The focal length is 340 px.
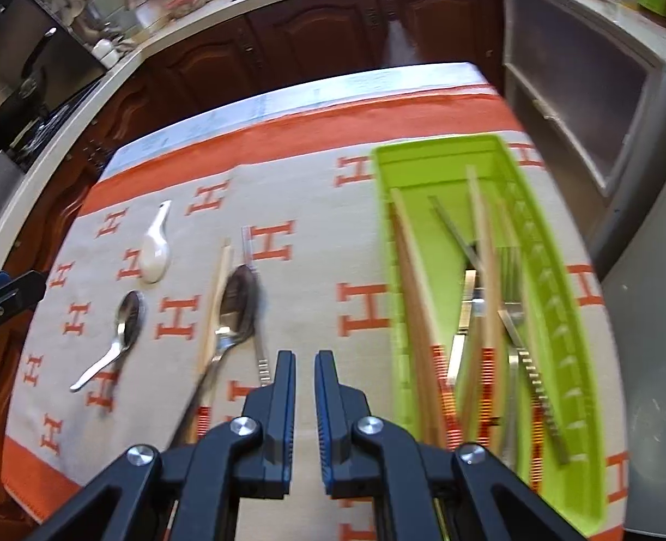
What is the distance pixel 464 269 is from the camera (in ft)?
0.771

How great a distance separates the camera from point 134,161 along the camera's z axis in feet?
1.582

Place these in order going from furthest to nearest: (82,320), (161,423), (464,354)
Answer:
(82,320), (161,423), (464,354)

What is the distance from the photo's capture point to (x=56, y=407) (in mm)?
255

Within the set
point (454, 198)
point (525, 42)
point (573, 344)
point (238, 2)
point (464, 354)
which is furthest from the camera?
point (238, 2)

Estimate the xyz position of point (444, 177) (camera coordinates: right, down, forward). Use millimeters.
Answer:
(102, -84, 283)

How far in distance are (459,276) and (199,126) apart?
45.7 centimetres

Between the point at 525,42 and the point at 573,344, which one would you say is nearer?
the point at 573,344

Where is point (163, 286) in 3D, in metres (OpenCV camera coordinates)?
(-0.170, 0.016, 0.305)

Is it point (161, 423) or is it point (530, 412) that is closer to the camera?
point (530, 412)

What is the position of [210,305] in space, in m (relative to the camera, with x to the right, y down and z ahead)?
(-0.108, 0.031, 0.279)

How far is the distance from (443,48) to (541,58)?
0.328m

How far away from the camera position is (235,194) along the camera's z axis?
1.142 ft

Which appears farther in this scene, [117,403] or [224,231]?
[224,231]

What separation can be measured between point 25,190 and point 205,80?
0.671 metres

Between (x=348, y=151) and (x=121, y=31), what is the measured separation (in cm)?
113.8

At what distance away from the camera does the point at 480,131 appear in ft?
1.044

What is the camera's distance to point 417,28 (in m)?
0.755

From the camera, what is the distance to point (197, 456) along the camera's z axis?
6.4cm

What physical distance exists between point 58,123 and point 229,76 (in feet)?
1.750

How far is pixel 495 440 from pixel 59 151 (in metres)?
0.815

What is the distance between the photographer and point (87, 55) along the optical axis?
62.9cm

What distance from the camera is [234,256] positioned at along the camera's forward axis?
302 millimetres
